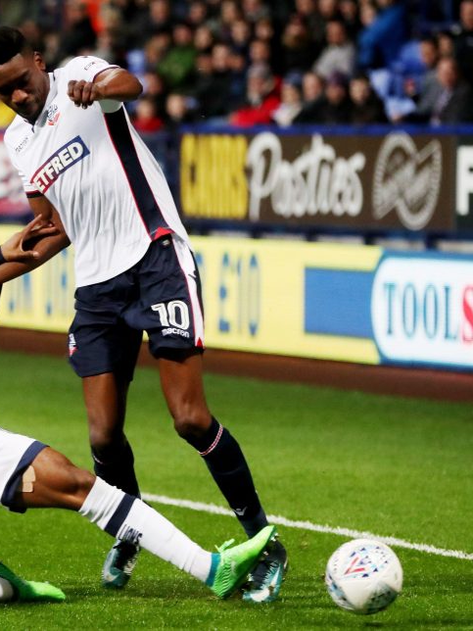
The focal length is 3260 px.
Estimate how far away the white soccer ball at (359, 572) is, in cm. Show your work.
Edges: (324, 577), (403, 577)
True size ≈ 27.8 cm
Apparent size = 403 − 324 = 79 px
Depth = focal length × true size ÷ apparent size = 3260 × 27.8 ÷ 79 = 1147.2 cm
